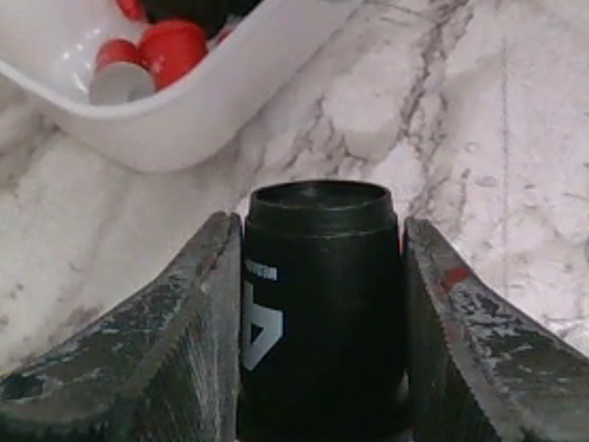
What's the distance from my viewpoint to the white storage basket near (169, 100)? Use millimeters. Number only.

366

How far does the spot at (388, 296) lie from the point of view of this shot? Use millimeters. Number only.

133

How far are the white storage basket near (169, 100) and the black coffee capsule near (322, 334) from each other? Use millimeters. Number only.

253

